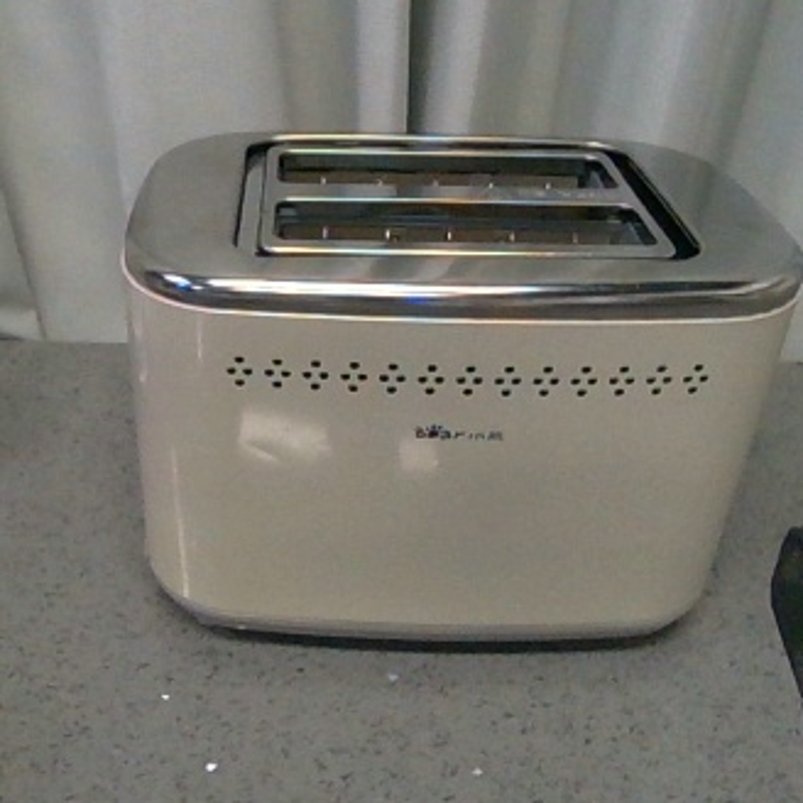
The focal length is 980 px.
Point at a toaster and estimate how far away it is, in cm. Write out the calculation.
Pixel: (454, 373)
Opposite edges: (135, 382), (765, 393)
Size in the image = sqrt((765 - 135)^2 + (393 - 382)^2) = 630 px
Real size: about 23.3 cm
Distance from the camera = focal length * real size / size in the image = 980 * 23.3 / 630 = 36.2 cm
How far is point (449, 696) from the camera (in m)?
0.40
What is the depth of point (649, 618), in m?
0.41
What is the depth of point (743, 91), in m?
0.60
